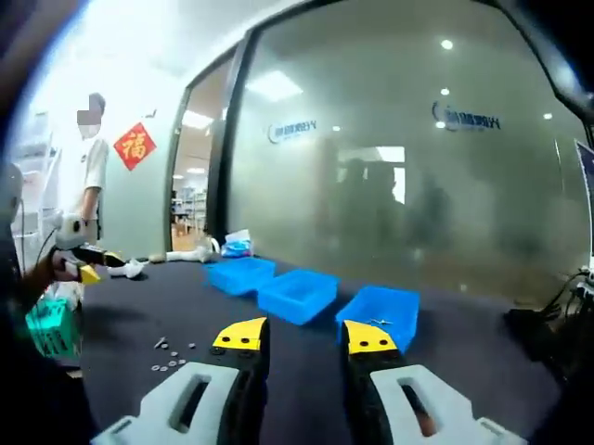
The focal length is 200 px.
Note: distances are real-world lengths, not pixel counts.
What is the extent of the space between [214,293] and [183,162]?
4.961 feet

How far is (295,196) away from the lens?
2.349 ft

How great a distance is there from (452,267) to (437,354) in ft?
1.090

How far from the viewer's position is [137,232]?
124.1 centimetres

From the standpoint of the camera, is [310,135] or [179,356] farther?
[310,135]

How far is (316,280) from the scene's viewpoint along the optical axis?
0.461 m

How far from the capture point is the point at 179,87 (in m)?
1.277

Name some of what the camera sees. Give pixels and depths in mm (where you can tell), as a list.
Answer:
- hardware (174, 353): 186 mm
- bins (311, 297)

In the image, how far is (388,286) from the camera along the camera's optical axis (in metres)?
0.555

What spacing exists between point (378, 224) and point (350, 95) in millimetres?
466

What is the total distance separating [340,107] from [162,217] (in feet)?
5.538

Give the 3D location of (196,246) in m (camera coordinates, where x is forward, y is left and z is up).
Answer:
(0.717, 0.455, -0.073)

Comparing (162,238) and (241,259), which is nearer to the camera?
(241,259)

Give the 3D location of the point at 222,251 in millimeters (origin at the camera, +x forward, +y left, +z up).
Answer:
(768, 354, -98)

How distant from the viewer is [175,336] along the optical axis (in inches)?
8.95

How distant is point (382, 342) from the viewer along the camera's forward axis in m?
0.078

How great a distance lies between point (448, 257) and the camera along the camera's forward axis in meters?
0.449
